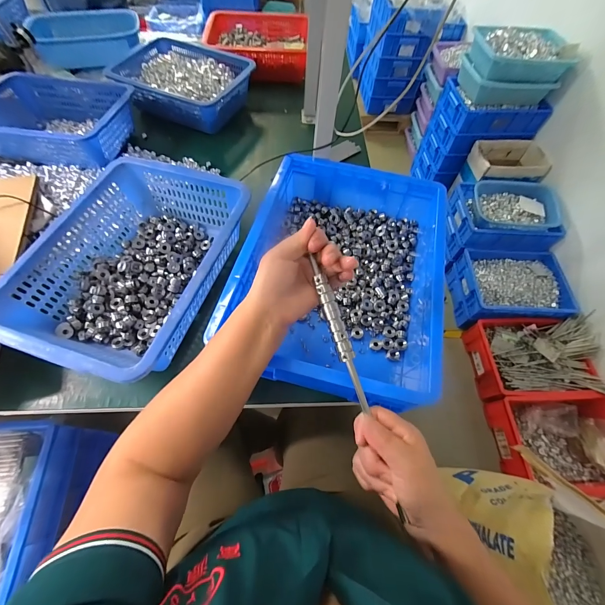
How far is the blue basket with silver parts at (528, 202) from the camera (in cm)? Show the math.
Opposite edges: (473, 205), (560, 206)
Actual size ≈ 40.1 cm
Size in pixels = √((560 − 473)² + (206 − 205)²) = 87 px
Focal length ≈ 290 px
Depth = focal length × actual size ÷ size in pixels = 290 × 40.1 ÷ 87 = 133.7 cm
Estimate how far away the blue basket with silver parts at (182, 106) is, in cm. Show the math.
Opposite edges: (106, 69), (239, 111)
Actual size ≈ 36.6 cm
Size in pixels = √((239 − 106)² + (111 − 69)²) = 139 px
Depth = focal length × actual size ÷ size in pixels = 290 × 36.6 ÷ 139 = 76.4 cm
